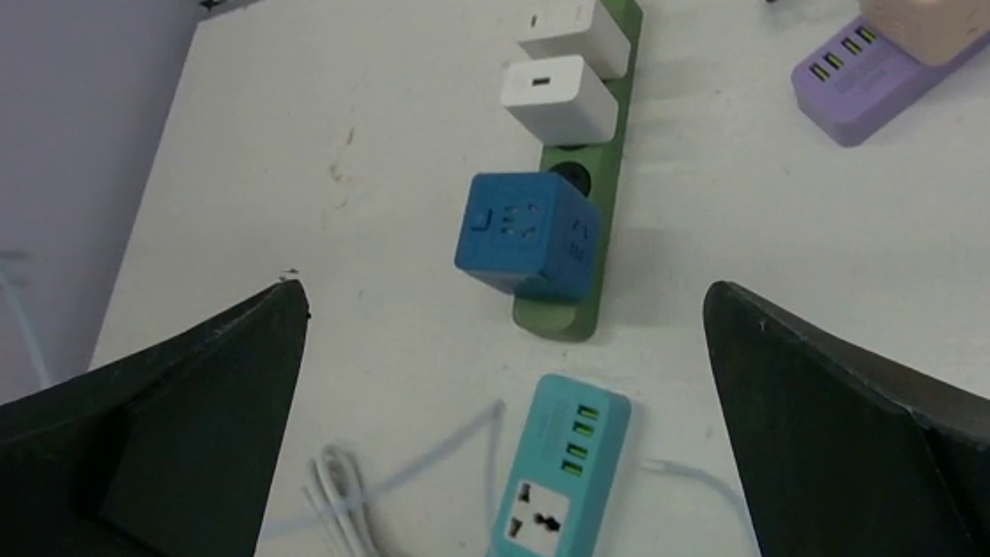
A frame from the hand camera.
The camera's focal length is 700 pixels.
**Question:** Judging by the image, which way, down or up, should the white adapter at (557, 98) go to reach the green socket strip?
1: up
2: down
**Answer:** 2

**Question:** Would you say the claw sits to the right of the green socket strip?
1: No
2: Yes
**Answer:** 1

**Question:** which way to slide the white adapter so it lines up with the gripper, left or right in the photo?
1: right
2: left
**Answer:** 2

